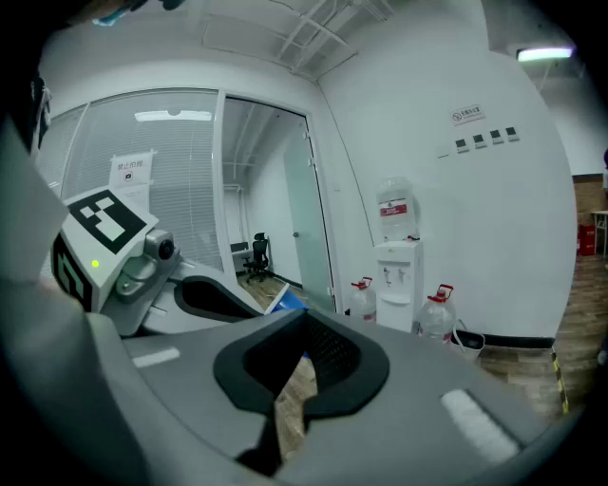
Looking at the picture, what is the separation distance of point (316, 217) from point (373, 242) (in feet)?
2.073

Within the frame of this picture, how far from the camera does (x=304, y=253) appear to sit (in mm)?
1967

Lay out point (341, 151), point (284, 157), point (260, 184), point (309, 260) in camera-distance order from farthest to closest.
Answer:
point (260, 184) → point (284, 157) → point (309, 260) → point (341, 151)

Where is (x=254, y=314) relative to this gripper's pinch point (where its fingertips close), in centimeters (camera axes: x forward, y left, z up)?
(1.5, 4.1, -1.6)

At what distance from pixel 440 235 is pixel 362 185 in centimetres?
80.4

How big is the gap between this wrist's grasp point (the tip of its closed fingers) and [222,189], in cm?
102.7

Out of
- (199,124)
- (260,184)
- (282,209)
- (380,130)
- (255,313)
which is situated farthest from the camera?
(260,184)

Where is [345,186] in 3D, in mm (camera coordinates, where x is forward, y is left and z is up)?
(1441, -418, 576)

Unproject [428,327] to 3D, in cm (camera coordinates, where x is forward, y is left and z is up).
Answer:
(69.9, -82.4, -58.5)

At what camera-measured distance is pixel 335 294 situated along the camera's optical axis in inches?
55.96

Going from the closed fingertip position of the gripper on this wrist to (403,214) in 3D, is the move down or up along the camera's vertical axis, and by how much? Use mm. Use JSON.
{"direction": "up", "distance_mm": 225}

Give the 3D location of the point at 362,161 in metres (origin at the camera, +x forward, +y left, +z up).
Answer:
(1.230, -0.543, 0.760)

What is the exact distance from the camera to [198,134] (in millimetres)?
765

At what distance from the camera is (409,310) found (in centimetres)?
82.1

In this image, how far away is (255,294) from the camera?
265.2 centimetres

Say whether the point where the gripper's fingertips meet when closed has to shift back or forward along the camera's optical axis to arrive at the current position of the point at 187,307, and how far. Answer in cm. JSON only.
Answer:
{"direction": "back", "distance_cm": 2.0}

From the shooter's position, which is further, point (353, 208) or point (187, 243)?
point (353, 208)

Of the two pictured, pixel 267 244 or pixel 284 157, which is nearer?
pixel 284 157

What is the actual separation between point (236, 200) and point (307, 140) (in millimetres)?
3686

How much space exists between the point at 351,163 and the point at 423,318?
4.911 ft

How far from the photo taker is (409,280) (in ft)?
2.734

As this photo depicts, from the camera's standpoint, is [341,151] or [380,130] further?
[341,151]

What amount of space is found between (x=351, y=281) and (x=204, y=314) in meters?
1.585

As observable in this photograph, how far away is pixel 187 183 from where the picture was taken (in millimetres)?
760

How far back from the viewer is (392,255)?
89.0 centimetres

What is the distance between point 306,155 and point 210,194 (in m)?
1.140

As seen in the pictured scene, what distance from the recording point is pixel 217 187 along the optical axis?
0.842 m
